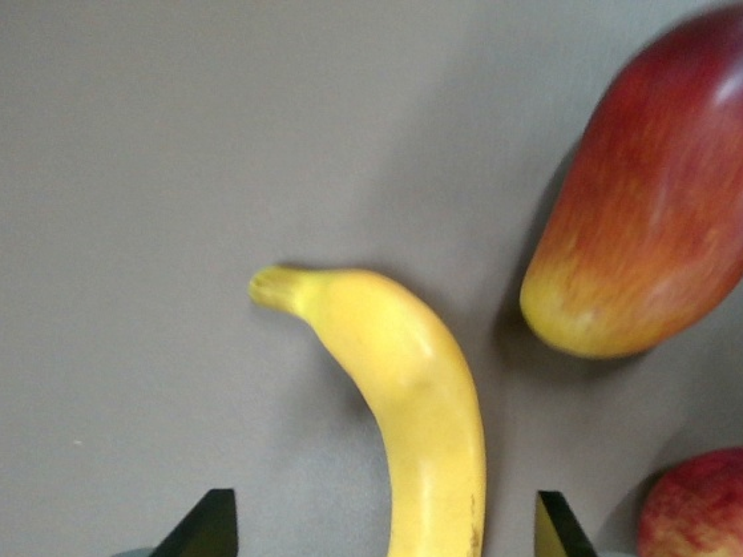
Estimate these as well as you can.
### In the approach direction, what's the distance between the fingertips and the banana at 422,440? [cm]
Moving straight along its axis, the tool tip reaches the level of the banana at 422,440 after 1.5 cm.

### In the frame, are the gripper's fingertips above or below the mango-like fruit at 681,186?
In the frame, the gripper's fingertips are below the mango-like fruit at 681,186.

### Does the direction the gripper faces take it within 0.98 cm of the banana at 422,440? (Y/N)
N

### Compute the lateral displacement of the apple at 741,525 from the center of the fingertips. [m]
The lateral move that lines the hand up with the apple at 741,525 is 0.101 m right.

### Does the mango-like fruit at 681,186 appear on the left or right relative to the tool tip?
Measured against the claw, the mango-like fruit at 681,186 lies right.

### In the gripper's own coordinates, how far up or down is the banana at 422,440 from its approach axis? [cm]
The up/down offset of the banana at 422,440 from the tool axis, in the gripper's frame, is 2.1 cm up.

